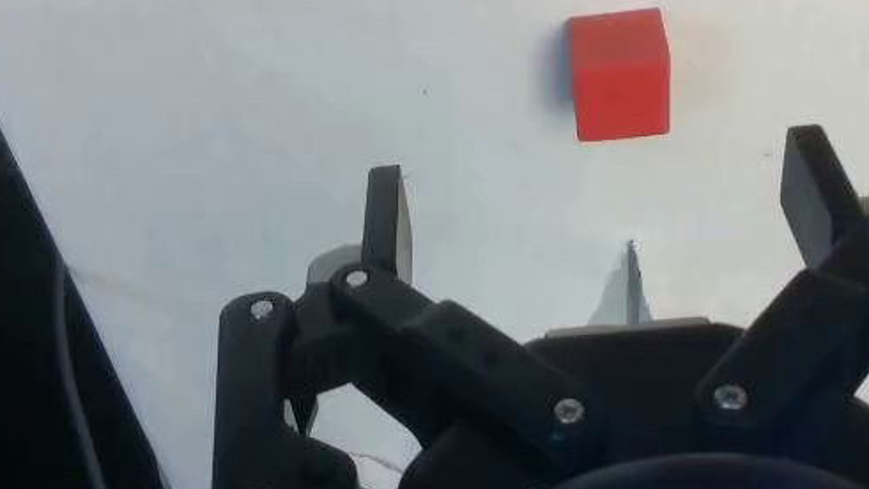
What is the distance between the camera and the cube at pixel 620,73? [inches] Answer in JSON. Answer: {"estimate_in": 21.6}
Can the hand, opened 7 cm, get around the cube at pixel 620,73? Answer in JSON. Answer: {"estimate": true}
